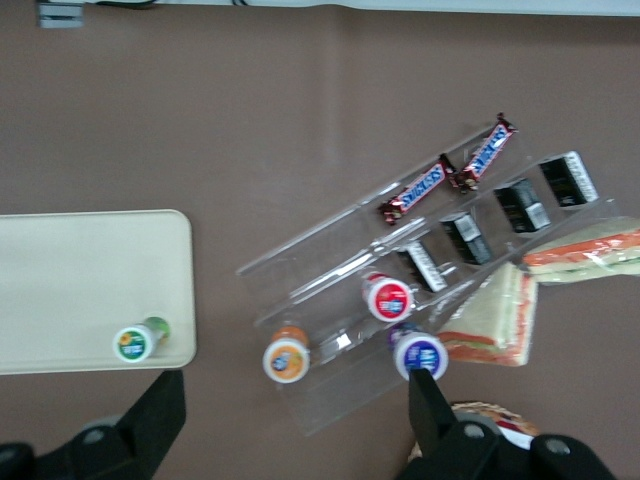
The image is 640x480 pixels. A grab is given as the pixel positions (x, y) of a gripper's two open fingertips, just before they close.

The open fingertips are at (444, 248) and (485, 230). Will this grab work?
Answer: Yes

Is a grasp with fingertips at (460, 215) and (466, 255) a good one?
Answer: No

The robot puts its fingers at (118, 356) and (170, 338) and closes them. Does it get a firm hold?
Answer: Yes

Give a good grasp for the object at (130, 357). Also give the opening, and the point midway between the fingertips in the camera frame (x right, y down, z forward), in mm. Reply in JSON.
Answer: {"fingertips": [[129, 319], [153, 360]], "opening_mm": 73, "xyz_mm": [-277, 150, 581]}

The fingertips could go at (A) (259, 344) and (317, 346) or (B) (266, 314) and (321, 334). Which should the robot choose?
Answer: A

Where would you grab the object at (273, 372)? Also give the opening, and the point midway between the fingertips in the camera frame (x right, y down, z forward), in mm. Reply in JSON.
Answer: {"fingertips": [[259, 347], [316, 360]], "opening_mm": 78, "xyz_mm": [-49, 153, 517]}

